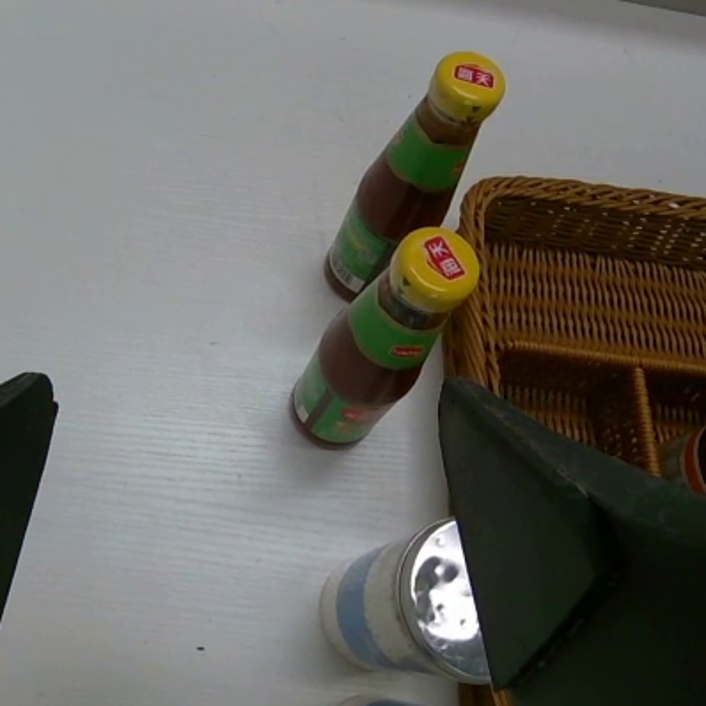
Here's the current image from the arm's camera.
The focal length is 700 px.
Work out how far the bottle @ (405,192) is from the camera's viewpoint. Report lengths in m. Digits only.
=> 0.369
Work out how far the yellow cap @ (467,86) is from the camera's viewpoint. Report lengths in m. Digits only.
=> 0.312
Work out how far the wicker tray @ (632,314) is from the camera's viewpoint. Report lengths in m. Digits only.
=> 0.491
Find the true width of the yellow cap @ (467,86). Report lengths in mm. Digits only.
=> 32
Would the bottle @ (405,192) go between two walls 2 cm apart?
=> No
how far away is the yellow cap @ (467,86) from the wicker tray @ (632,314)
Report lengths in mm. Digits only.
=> 267
